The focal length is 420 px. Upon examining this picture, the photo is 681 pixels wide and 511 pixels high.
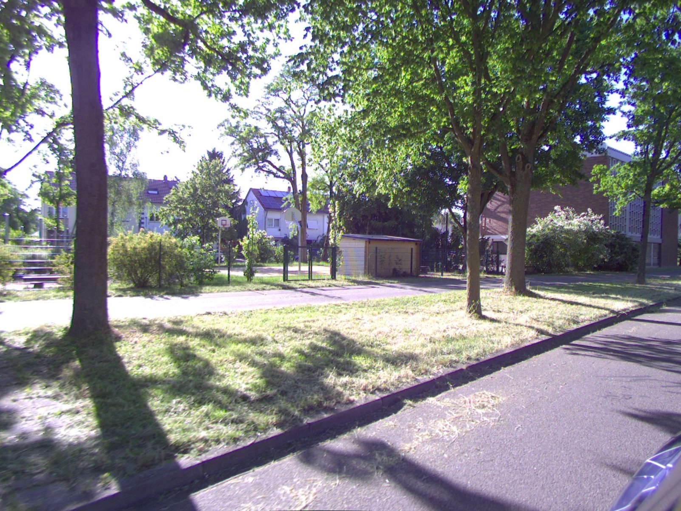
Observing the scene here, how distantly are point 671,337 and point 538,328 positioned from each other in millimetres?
2451

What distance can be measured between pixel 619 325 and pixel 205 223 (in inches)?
1264

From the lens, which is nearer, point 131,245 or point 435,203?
point 131,245

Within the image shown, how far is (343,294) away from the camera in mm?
13173

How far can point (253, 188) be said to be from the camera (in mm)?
60598

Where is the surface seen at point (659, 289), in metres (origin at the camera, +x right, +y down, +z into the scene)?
(12.67, 1.29, 17.47)

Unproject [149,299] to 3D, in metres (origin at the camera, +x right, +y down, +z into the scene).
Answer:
(-5.05, 1.11, 10.95)

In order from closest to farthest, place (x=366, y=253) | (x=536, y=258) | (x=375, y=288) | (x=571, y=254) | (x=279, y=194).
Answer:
1. (x=375, y=288)
2. (x=366, y=253)
3. (x=536, y=258)
4. (x=571, y=254)
5. (x=279, y=194)

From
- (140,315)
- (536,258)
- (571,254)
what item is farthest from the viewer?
(571,254)

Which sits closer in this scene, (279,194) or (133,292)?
(133,292)

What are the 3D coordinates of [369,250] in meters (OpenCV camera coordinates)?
(1.40, -0.23, 20.81)

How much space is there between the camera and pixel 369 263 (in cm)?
2083

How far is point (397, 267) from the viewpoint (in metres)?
21.1

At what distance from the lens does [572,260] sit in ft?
96.5

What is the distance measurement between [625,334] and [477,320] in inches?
111

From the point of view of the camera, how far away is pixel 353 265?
21769 mm

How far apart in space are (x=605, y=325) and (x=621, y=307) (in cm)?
272

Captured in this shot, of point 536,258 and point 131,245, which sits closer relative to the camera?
point 131,245

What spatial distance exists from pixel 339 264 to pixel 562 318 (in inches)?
468

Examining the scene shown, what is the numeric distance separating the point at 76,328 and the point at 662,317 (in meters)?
12.8

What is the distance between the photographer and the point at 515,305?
35.2 ft

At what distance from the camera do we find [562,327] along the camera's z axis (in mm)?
8583

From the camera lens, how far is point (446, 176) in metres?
24.0
